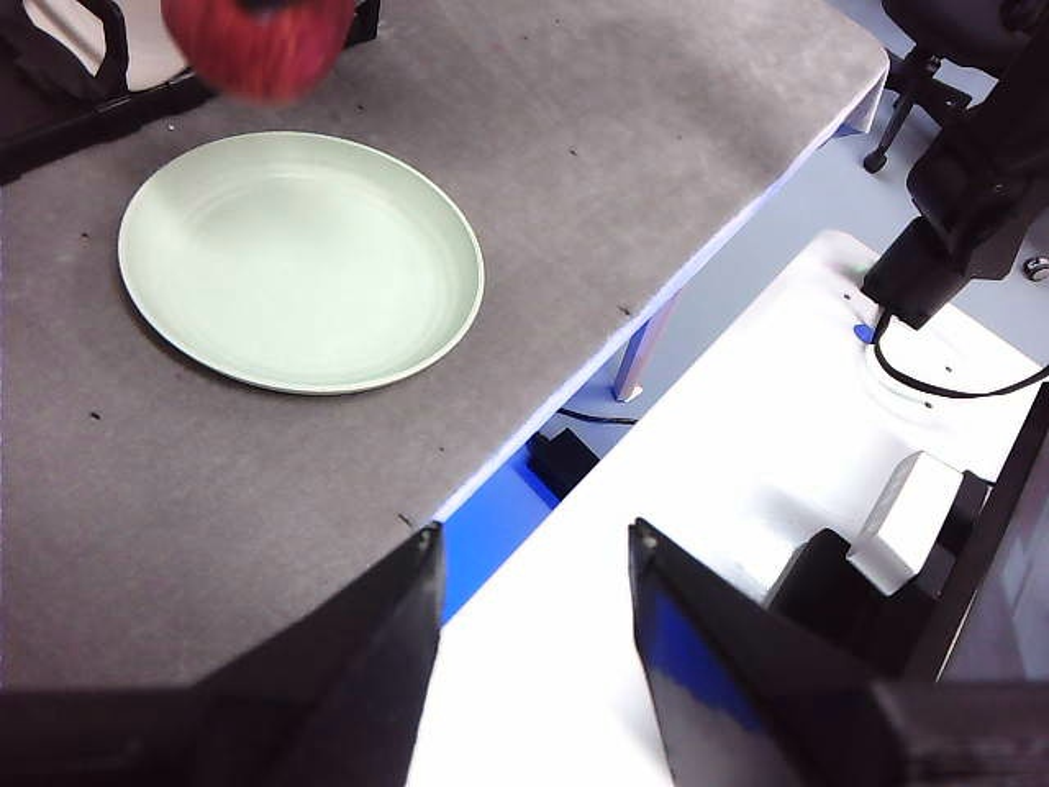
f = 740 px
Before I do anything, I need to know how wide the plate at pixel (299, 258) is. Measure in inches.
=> 7.7 in
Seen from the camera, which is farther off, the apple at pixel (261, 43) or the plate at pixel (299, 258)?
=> the plate
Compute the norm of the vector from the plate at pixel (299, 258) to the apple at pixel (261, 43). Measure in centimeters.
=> 13.8 cm
